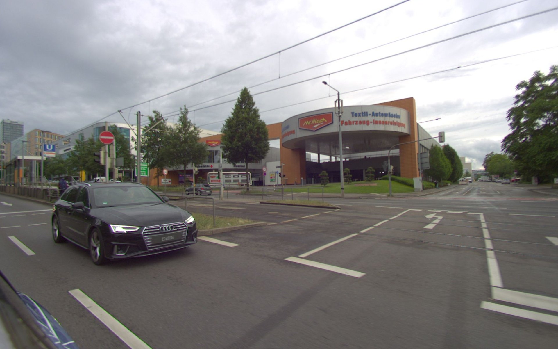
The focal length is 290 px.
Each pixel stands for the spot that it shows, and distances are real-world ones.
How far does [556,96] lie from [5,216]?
53.7 meters

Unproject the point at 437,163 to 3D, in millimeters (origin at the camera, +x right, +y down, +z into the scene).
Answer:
(38322, -2390, 68063)

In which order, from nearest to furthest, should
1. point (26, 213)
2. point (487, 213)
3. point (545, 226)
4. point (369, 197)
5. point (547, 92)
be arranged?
point (545, 226)
point (487, 213)
point (26, 213)
point (369, 197)
point (547, 92)

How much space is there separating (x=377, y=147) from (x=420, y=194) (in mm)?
46744

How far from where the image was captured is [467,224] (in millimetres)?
10022

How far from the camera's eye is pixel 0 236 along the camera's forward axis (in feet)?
26.7

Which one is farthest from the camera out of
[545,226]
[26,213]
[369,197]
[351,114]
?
[351,114]

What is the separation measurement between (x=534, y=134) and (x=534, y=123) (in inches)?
73.0

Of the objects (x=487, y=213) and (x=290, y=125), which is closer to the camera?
(x=487, y=213)

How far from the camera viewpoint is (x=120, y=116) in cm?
2295

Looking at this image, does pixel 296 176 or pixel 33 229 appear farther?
pixel 296 176

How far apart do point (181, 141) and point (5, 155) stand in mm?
22604

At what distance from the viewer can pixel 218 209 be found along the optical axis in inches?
636

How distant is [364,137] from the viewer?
6272 centimetres

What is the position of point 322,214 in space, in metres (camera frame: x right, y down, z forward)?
(2.23, 1.88, 13.63)

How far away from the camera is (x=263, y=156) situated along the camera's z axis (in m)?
39.5

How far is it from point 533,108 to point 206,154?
45.4 meters

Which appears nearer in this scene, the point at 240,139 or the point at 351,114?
the point at 240,139

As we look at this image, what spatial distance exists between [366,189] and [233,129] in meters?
18.9

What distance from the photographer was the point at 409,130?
62638 mm

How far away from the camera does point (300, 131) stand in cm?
6123

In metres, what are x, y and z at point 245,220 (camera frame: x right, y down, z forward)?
(-1.20, 1.84, 11.75)

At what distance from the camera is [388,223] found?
1037cm
